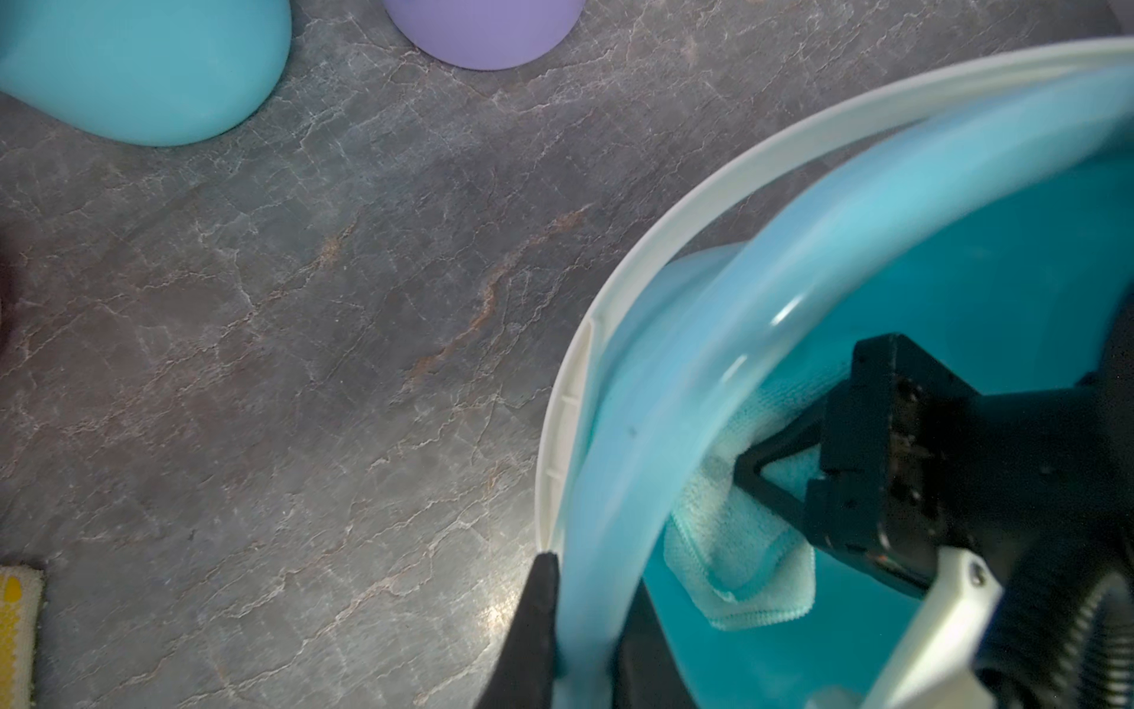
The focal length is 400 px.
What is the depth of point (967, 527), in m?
0.110
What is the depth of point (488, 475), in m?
0.271
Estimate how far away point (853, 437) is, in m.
0.114
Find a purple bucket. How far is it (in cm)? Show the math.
Location: (474, 33)
Opposite edges: (405, 35), (566, 35)
Apparent span = 566 − 405 = 161 px
True span ≈ 11.4 cm
Depth = focal length × true span ÷ apparent span = 400 × 11.4 ÷ 161 = 28.3 cm
